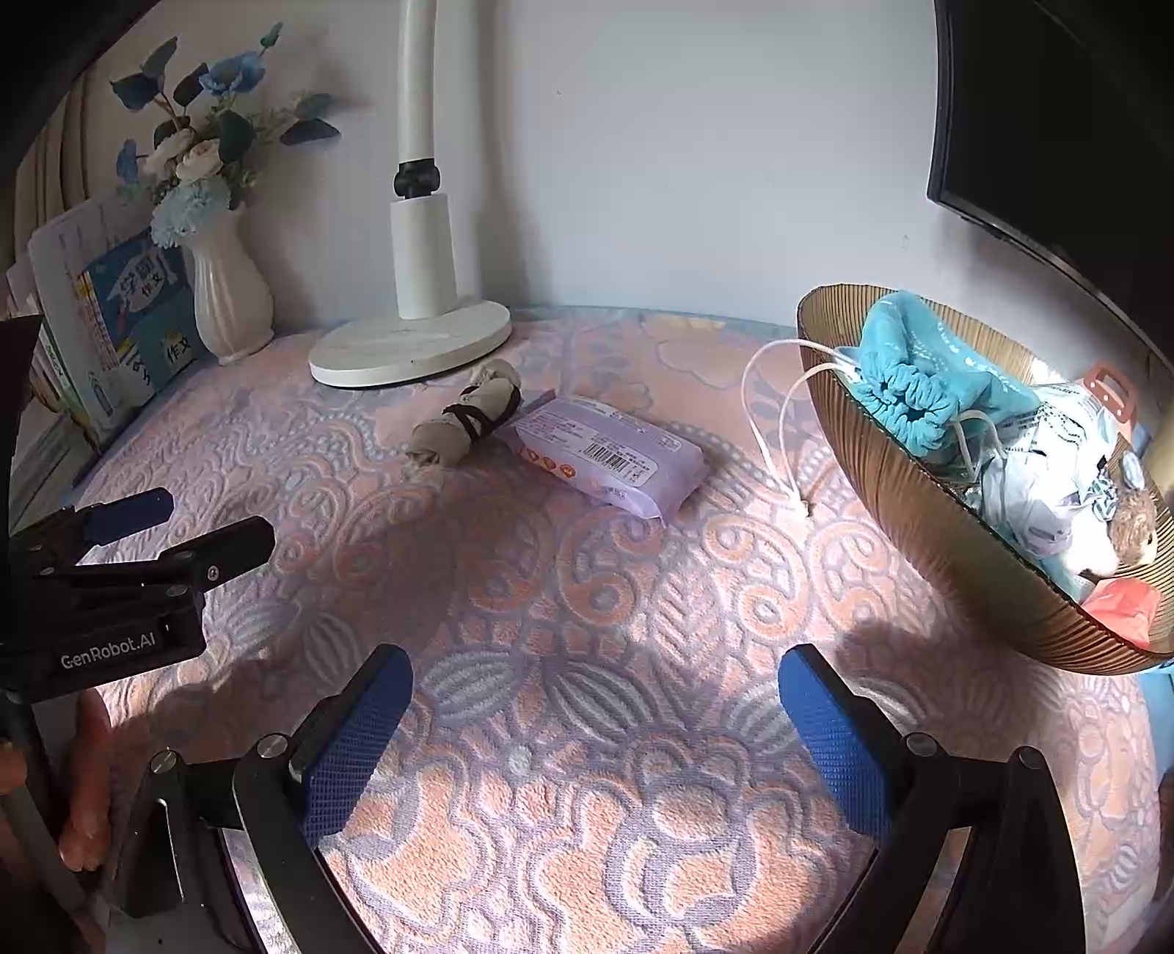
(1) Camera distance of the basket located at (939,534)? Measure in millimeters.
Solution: 104 mm
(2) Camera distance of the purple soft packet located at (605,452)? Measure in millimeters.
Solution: 182 mm
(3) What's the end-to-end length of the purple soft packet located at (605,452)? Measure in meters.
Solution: 0.084 m
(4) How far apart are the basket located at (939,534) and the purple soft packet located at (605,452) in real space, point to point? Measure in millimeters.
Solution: 128 mm
